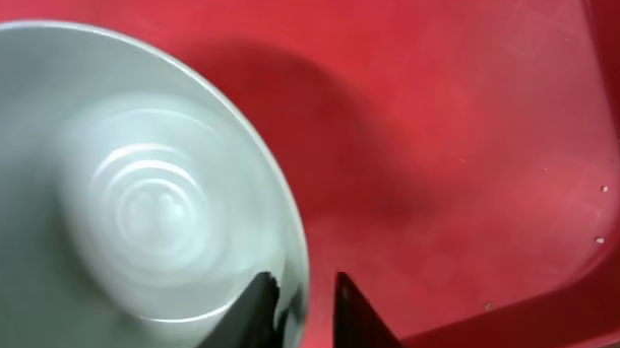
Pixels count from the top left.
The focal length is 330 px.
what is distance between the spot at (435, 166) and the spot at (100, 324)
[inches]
5.3 inches

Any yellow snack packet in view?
No

